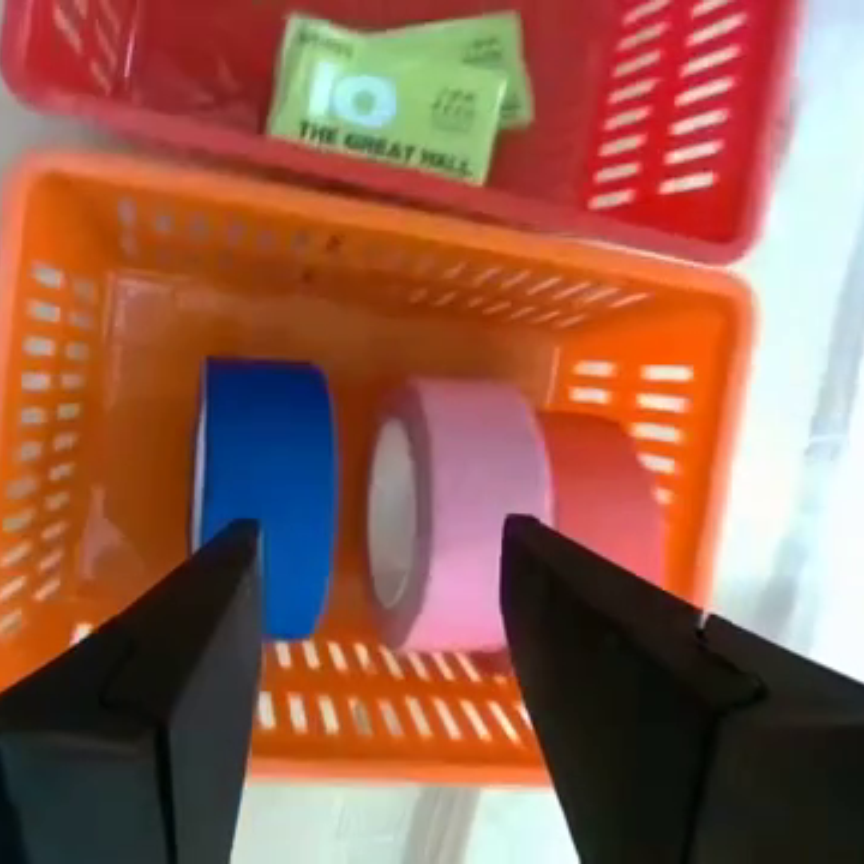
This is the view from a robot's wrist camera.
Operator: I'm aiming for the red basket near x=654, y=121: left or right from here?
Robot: I'd say right.
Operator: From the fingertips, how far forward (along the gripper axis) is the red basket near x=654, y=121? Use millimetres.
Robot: Around 112 mm to go.
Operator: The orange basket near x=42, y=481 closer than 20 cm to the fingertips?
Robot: Yes
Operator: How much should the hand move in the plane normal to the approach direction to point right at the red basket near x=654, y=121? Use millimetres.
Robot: Move 71 mm right and 61 mm up.
